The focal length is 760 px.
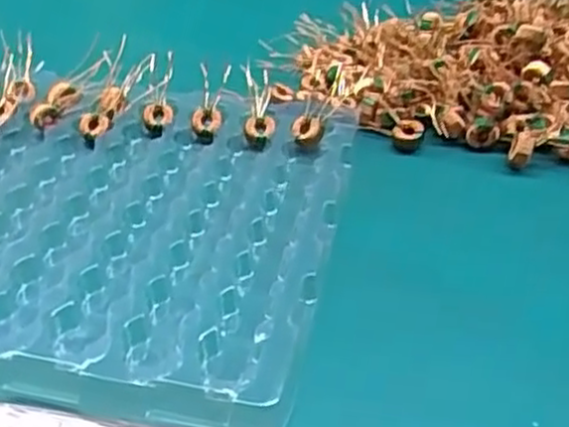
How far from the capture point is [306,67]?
0.60 meters

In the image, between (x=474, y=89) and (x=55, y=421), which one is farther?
(x=474, y=89)

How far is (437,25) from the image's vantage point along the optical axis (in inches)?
24.41

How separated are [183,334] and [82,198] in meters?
0.13

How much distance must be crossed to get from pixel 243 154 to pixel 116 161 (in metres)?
0.09

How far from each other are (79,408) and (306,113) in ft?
0.89

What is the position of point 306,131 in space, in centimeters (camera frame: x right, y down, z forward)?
(1.4, -5.5, 52.2)

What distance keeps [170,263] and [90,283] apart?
4.3 centimetres

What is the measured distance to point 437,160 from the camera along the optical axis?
0.53 meters

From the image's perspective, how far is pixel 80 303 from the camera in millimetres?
386

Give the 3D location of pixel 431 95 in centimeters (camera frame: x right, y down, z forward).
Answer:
(10.3, -8.2, 54.7)

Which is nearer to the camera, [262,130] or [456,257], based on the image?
[456,257]

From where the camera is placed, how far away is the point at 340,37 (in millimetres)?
645

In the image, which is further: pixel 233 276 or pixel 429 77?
pixel 429 77

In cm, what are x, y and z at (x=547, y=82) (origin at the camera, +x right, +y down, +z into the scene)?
(18.5, -9.2, 55.5)

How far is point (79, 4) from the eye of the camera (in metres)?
1.51

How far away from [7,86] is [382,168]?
0.904ft

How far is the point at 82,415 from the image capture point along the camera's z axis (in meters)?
0.33

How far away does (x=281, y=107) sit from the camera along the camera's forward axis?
1.789 feet

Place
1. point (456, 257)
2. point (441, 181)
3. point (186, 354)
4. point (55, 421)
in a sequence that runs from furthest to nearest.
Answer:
point (441, 181), point (456, 257), point (186, 354), point (55, 421)

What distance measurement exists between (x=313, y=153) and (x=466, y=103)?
12.2 cm

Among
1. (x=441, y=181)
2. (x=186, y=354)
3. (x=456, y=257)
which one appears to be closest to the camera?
(x=186, y=354)

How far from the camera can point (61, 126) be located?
52.4 cm
